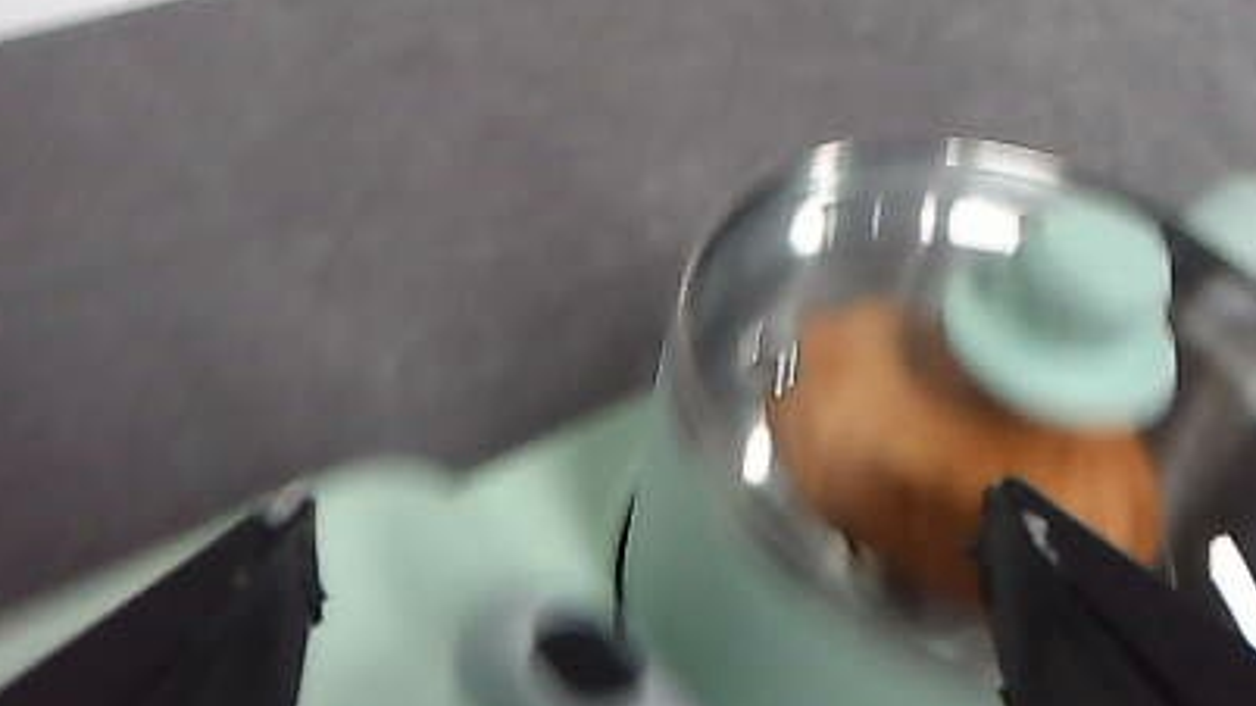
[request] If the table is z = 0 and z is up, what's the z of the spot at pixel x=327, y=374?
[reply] 0.000 m
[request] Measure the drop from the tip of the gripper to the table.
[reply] 0.259 m
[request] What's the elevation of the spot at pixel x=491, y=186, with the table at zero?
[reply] 0.000 m
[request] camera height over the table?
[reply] 0.360 m
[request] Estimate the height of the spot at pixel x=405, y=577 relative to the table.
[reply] 0.087 m
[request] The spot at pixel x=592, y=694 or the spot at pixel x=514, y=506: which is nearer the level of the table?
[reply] The spot at pixel x=514, y=506
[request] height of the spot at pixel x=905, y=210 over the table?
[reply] 0.143 m
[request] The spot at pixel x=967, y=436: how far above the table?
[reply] 0.138 m
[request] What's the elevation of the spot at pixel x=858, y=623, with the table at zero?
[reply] 0.146 m
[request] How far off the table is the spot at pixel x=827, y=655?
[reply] 0.135 m
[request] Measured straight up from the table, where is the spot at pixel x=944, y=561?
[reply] 0.123 m
